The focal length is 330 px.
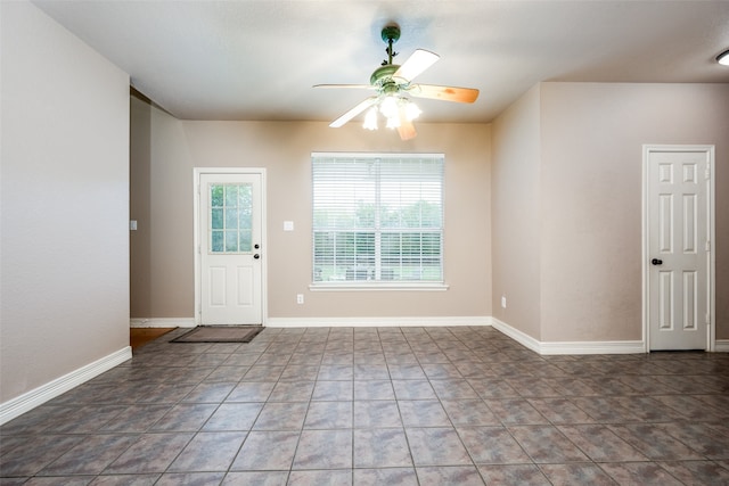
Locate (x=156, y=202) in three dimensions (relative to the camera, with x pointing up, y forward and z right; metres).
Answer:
(0.54, 4.37, -2.73)

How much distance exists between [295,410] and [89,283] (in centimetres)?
200

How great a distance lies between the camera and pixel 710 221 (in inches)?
130

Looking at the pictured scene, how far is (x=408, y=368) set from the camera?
2.93m

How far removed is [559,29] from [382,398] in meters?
3.00

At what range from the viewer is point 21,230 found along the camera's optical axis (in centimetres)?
215

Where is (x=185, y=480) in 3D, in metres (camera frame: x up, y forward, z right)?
(-1.10, 1.54, -0.83)

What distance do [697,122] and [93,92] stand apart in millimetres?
5616

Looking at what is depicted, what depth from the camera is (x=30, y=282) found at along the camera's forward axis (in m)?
2.21

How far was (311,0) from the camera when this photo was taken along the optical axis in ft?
7.06

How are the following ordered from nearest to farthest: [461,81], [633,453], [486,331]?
[633,453]
[461,81]
[486,331]

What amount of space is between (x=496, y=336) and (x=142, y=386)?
11.6ft

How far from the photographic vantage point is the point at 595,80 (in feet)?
10.7

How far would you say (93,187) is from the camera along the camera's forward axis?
2.74 meters

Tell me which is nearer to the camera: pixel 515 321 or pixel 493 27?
pixel 493 27

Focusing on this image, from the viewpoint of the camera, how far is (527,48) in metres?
2.70

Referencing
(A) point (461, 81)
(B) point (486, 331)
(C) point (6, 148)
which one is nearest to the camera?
(C) point (6, 148)

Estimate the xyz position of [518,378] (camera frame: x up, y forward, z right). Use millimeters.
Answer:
(-1101, 2703, 1254)

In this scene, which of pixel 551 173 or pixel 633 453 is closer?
pixel 633 453

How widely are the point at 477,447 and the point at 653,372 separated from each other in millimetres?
2111

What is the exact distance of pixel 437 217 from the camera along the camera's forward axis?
14.8 feet

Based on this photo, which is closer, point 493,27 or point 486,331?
point 493,27

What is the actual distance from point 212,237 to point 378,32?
324 centimetres
